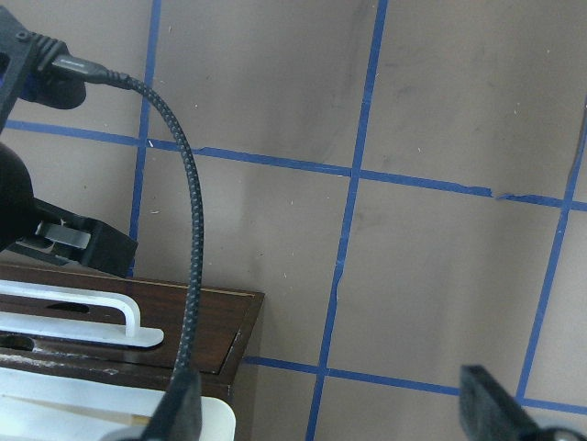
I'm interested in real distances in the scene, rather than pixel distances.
How distant is the point at (126,288) from the point at (89,136)? Answer: About 180 millimetres
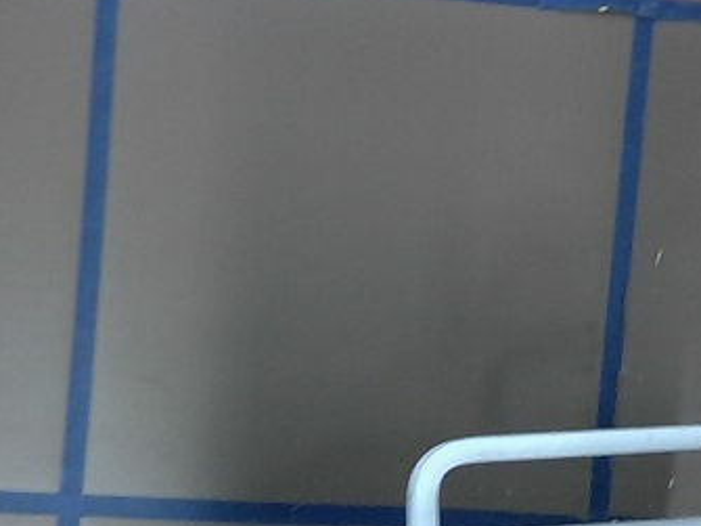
How distant is the point at (264,361) from the point at (38,158)? Answer: About 132 millimetres
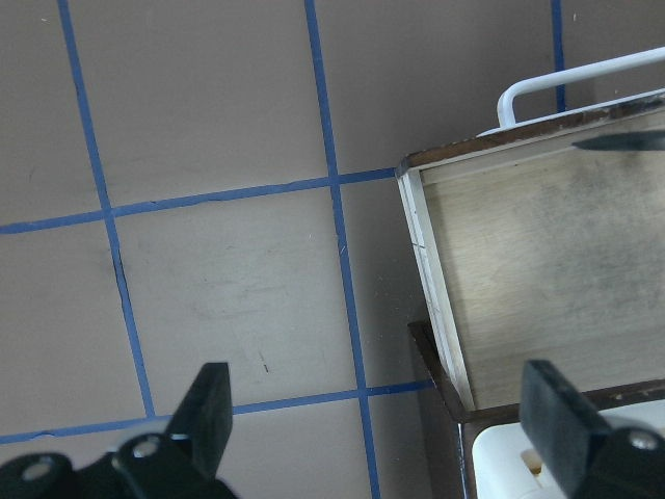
How distant is the point at (61,162) from the point at (566,202)? Answer: About 486 millimetres
